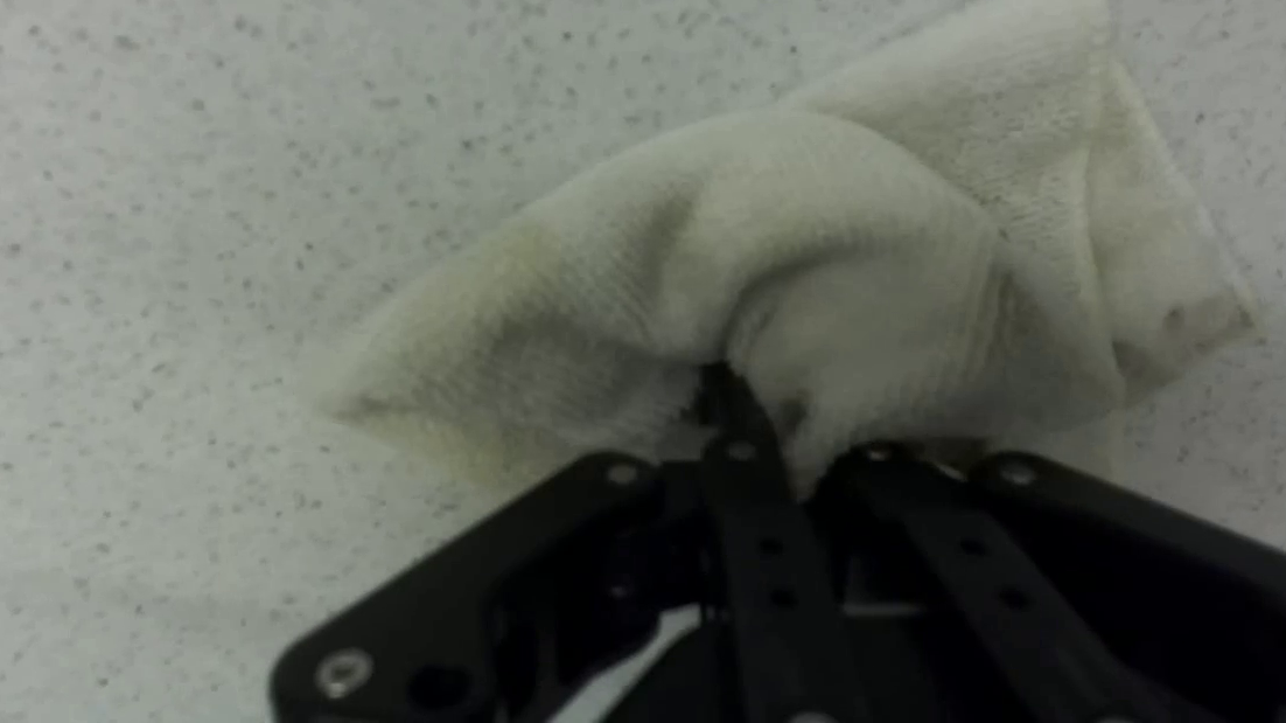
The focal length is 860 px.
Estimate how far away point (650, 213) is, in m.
0.14
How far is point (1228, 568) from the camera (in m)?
0.10
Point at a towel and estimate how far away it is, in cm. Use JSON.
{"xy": [915, 240], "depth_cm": 13.7}
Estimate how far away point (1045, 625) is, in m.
0.08
